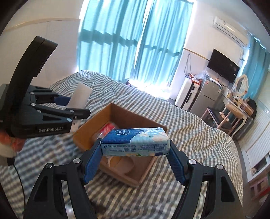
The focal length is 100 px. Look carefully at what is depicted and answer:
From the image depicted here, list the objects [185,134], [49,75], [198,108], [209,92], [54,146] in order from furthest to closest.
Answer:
[198,108] > [209,92] > [49,75] > [185,134] > [54,146]

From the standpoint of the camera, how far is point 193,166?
6.2 centimetres

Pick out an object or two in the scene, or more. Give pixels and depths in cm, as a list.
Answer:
- tissue pack (135, 141): 10.0 cm

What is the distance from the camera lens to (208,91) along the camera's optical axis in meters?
1.499

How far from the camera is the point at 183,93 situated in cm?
173.5

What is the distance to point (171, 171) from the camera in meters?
0.285

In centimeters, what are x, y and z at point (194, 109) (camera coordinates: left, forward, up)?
(-113.6, 176.6, 6.8)

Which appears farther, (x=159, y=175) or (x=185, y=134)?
(x=185, y=134)

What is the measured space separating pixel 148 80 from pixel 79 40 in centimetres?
190.3

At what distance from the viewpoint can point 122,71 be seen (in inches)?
71.70

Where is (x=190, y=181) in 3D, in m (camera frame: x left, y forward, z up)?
(-0.036, 0.049, -0.044)

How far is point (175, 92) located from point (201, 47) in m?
1.193

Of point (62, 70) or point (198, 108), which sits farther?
point (198, 108)

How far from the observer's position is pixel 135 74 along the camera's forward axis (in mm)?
2362

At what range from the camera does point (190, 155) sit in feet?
1.157

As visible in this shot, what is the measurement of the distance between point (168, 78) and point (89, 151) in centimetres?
240.1

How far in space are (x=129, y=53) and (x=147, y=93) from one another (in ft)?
4.851

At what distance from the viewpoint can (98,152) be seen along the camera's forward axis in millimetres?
92
